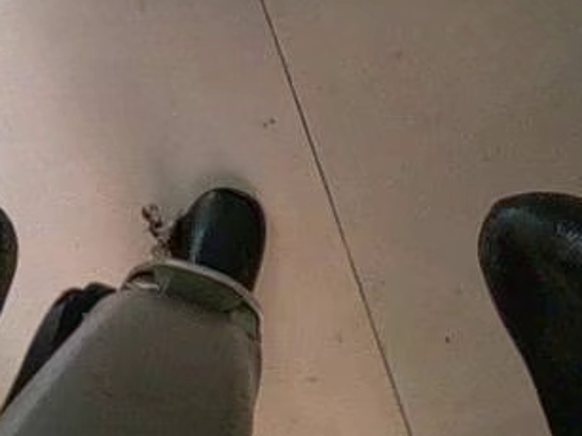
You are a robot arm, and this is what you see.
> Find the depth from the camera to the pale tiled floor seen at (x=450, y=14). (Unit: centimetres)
Approximately 62 centimetres.
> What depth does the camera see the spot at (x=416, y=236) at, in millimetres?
Maybe 647 millimetres.
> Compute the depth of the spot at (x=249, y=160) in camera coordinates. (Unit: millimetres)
That's 628 millimetres.
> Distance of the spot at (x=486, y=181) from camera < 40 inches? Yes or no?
Yes
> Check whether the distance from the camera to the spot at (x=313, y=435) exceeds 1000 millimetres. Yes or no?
No
